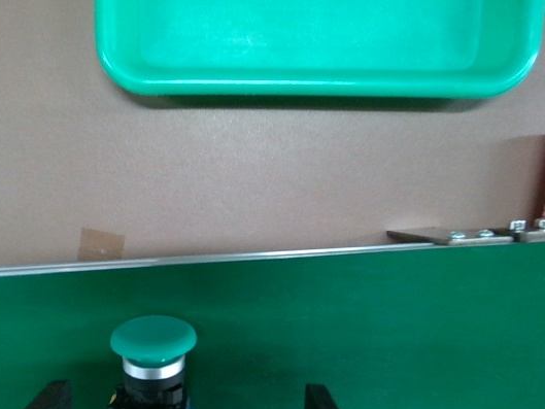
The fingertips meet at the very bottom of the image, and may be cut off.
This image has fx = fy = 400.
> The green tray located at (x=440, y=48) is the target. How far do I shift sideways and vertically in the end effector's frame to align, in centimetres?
15.1 cm to the right and 17.4 cm up
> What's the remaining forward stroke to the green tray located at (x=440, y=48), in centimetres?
~10.2 cm
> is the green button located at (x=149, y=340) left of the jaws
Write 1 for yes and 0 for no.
1
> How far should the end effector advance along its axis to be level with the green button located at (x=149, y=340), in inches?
~0.7 in
